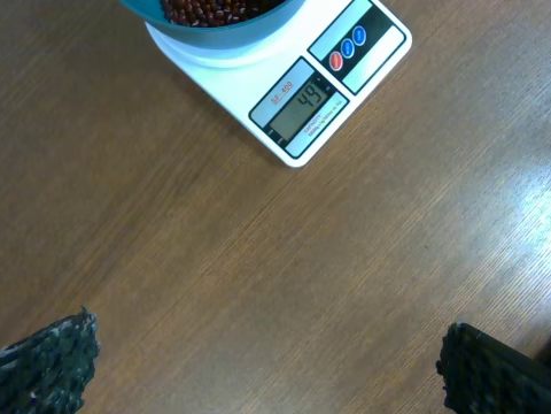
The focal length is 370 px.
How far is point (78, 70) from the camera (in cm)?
33.9
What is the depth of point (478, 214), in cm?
31.6
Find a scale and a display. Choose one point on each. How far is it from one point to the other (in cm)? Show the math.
Scale: pixel (290, 82), depth ≈ 30.9 cm
Display: pixel (309, 99), depth ≈ 31.0 cm
Difference across the image ≈ 2.1 cm
Depth difference = 31.0 - 30.9 = 0.1 cm
Distance = sqrt(difference across the image^2 + depth difference^2) = sqrt(2.1^2 + 0.1^2) = 2.1 cm
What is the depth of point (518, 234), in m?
0.314
